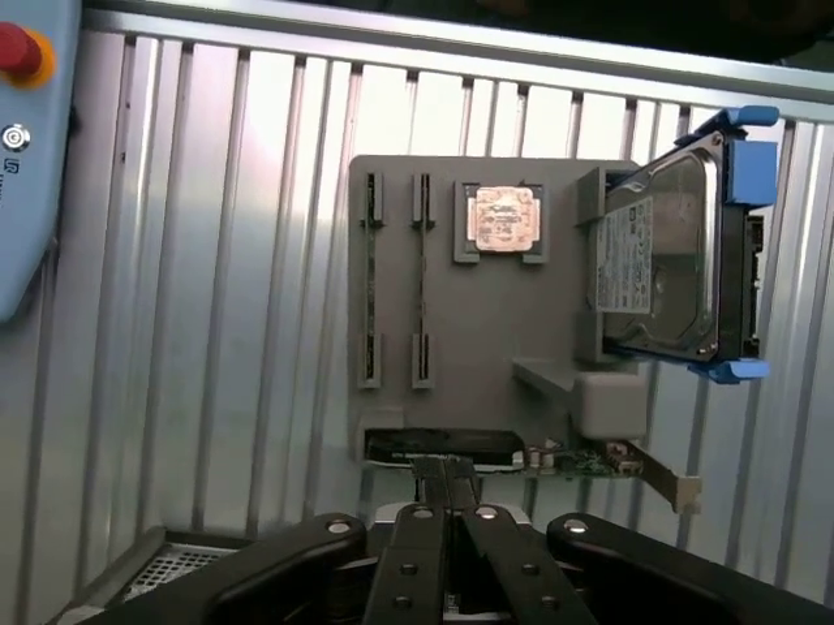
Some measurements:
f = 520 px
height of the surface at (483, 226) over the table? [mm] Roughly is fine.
21
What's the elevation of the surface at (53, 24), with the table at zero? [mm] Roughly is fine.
34
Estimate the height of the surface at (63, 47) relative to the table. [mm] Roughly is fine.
32
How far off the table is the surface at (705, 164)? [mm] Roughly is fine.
148
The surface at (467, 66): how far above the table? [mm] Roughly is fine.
0
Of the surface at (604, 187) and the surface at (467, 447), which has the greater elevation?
surface at (467, 447)
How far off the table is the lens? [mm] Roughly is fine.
368
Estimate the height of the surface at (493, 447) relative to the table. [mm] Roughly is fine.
75
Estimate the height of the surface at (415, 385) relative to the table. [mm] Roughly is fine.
28
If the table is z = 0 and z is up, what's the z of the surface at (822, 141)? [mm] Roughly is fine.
0
